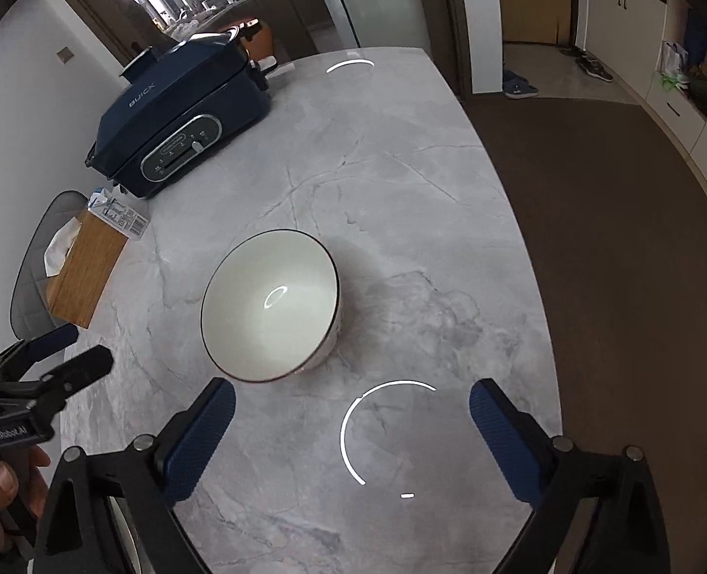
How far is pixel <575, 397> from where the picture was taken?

That's 74.8 centimeters.

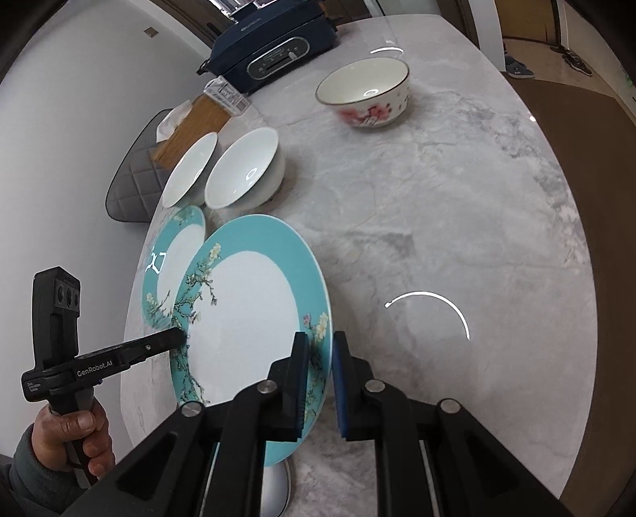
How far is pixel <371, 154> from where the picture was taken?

That's 26.0 centimeters.

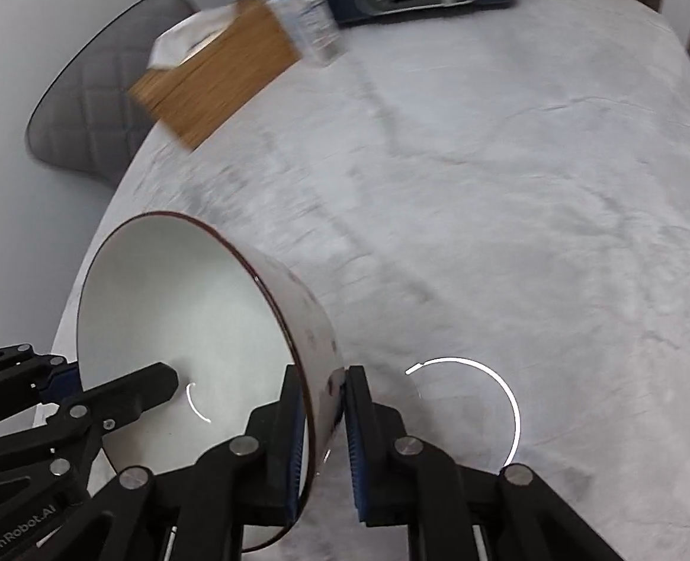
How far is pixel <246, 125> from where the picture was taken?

That's 40.7 centimeters.

